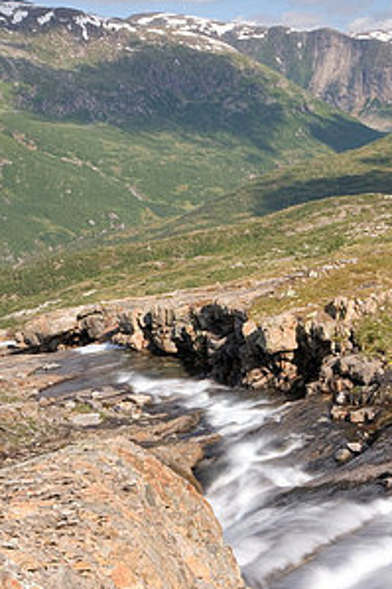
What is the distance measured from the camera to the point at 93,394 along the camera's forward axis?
63.0m

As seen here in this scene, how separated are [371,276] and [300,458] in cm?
2693

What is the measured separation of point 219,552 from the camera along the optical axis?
49.9ft

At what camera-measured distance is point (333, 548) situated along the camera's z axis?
24.8 meters

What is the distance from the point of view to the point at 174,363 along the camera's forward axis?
2921 inches

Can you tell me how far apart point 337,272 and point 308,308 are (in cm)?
1436

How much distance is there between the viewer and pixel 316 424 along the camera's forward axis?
138ft

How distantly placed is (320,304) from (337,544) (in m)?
31.8

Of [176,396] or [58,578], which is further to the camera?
[176,396]

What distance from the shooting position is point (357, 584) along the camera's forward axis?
21.9m

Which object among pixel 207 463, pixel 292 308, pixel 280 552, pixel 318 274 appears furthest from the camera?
pixel 318 274

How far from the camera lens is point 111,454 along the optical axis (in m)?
15.2

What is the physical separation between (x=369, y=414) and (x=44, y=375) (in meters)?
44.6

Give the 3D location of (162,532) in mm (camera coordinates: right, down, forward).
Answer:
(-686, 5138, 13825)

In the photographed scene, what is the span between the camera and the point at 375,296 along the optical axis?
51222mm

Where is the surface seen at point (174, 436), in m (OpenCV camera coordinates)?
(-1.55, 11.01, 49.74)

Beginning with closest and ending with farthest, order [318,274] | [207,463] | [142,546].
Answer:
[142,546]
[207,463]
[318,274]

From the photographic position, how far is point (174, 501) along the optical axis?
1509cm

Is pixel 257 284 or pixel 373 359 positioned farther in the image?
pixel 257 284

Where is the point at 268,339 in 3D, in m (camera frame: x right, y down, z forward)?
(6.13, 3.84, 52.75)

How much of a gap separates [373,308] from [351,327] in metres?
2.93

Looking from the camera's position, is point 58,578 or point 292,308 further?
point 292,308

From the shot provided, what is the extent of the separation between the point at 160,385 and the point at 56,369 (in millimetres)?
17388
